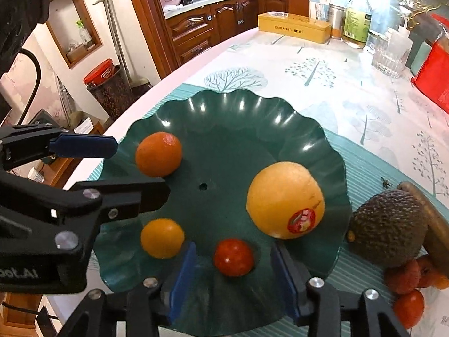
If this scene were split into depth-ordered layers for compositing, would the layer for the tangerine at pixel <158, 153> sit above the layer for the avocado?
no
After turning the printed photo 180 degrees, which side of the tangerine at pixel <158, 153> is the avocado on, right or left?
left
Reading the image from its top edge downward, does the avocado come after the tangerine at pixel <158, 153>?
yes
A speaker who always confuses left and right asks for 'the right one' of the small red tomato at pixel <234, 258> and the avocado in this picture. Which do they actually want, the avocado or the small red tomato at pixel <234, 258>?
the small red tomato
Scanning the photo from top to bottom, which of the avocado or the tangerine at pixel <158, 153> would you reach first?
the tangerine
